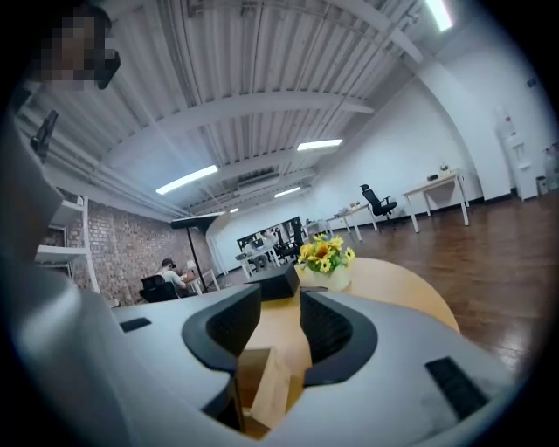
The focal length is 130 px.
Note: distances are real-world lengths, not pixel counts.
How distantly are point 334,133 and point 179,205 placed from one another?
5371 mm

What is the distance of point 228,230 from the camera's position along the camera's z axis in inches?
199.14

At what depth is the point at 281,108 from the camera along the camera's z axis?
66.40 inches

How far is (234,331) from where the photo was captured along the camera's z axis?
6.6cm

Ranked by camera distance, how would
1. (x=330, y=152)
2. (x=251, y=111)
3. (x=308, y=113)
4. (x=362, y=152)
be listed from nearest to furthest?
(x=251, y=111)
(x=308, y=113)
(x=362, y=152)
(x=330, y=152)

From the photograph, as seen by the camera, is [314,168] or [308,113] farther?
[314,168]

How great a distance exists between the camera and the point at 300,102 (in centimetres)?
173.7

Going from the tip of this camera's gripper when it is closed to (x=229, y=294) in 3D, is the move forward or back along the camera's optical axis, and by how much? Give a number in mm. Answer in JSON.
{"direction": "back", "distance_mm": 27}

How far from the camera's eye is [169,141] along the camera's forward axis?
53.47 inches

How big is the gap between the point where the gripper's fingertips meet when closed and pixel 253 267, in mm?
4280

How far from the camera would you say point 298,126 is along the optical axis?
2.656 m

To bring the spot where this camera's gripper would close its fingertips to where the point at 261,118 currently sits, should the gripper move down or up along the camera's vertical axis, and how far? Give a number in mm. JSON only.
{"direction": "up", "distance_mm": 1989}

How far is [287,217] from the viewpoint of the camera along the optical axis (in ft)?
17.344

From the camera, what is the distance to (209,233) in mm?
506

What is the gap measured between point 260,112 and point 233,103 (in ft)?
1.369

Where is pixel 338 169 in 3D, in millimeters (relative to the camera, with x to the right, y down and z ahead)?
(2012, -1744, 4124)

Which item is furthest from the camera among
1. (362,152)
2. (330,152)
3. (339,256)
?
(330,152)

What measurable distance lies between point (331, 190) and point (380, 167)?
2189 millimetres

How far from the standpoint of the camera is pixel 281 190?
528.9cm

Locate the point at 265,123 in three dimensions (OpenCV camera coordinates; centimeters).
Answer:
(-29.2, -194.0, 226.7)

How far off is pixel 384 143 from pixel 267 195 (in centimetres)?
422.7

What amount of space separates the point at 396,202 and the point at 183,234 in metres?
6.367

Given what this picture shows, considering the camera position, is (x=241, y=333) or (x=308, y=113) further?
(x=308, y=113)

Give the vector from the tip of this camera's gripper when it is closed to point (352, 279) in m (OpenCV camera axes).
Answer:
(0.258, 0.152, 0.292)

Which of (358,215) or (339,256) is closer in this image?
(339,256)

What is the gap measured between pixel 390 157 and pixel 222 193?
5155mm

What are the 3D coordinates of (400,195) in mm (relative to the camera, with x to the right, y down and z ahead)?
(2956, -604, 2522)
